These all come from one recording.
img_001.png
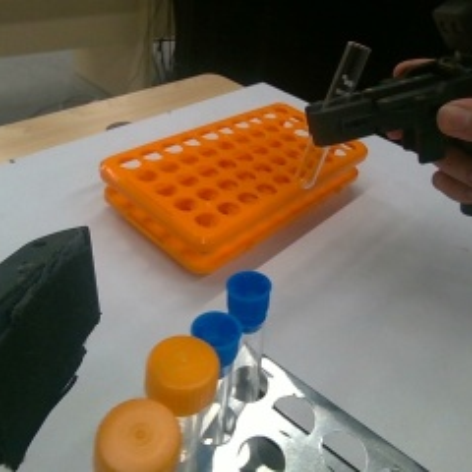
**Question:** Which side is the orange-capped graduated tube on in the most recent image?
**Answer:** Left.

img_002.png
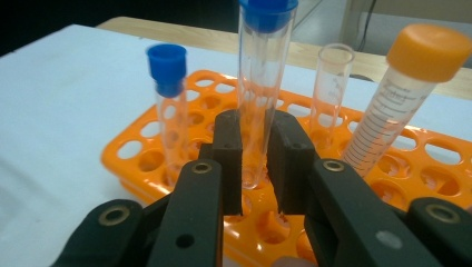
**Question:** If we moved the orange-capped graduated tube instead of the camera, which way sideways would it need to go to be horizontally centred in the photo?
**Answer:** Left.

